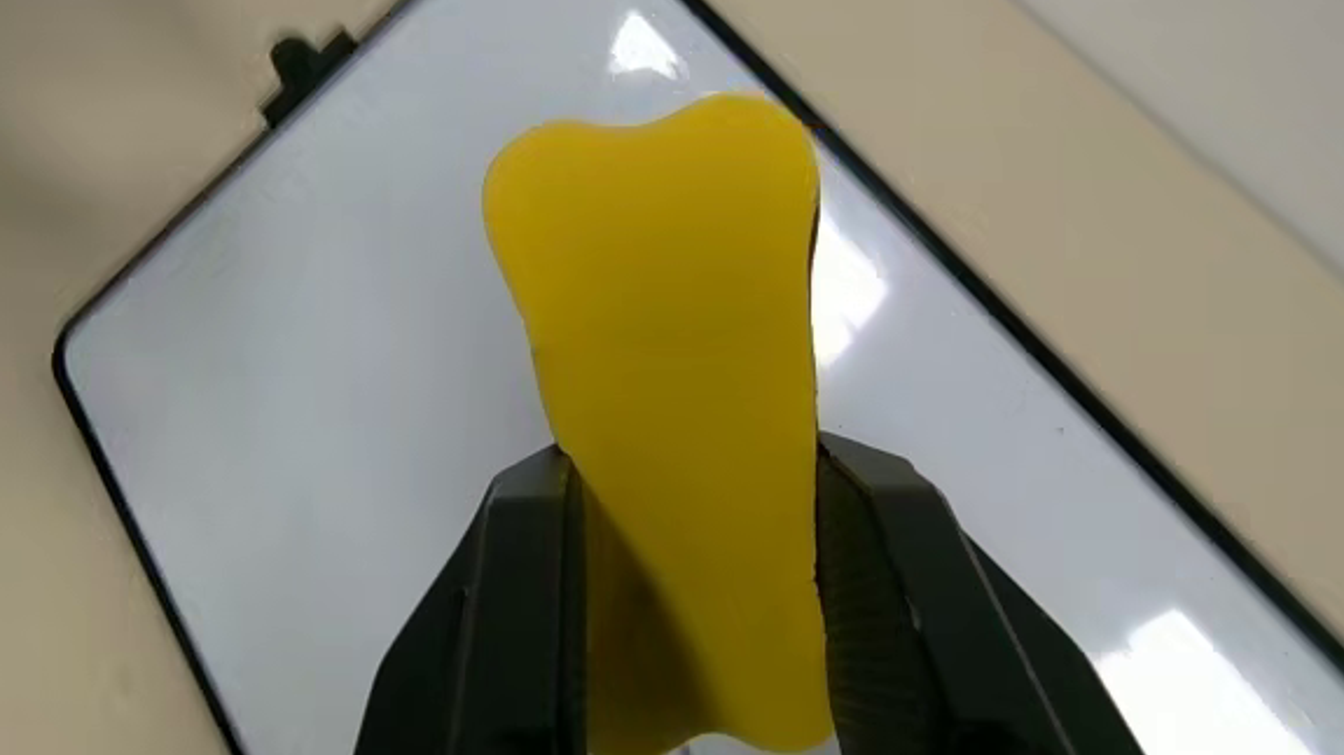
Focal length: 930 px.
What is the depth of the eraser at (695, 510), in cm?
9.3
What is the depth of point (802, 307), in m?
0.09
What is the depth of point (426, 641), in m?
0.07
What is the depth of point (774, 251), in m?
0.09
